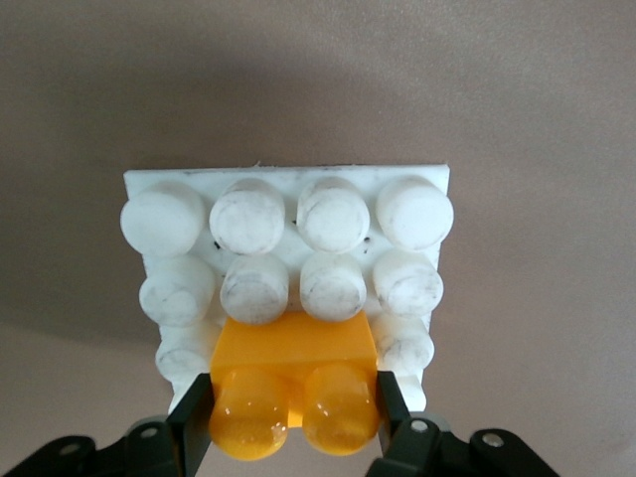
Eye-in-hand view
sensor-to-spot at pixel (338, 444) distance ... 13.1 centimeters
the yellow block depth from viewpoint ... 14.9 centimeters
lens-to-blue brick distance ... no blue brick in view
